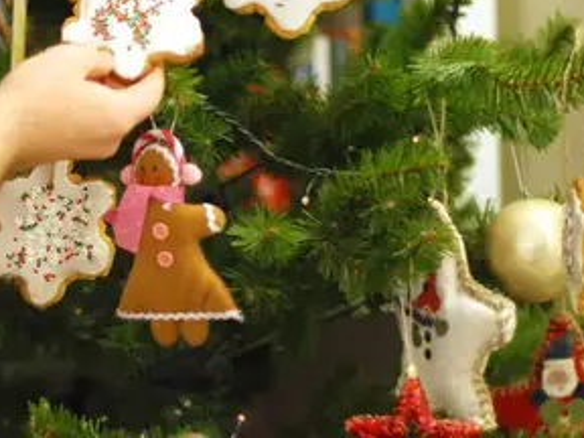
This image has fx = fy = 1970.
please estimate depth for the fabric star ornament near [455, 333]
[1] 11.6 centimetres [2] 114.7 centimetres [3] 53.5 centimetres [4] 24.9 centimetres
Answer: 2
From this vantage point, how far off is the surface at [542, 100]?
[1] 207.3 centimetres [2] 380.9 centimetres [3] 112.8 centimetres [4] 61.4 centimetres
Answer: 3
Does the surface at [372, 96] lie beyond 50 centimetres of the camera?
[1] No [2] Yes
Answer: 2
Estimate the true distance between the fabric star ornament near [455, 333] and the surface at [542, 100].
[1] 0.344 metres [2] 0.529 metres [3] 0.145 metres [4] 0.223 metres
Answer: 3
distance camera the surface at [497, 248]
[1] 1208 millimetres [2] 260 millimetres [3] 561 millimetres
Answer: 1
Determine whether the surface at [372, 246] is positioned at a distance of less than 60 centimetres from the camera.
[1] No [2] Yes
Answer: 1
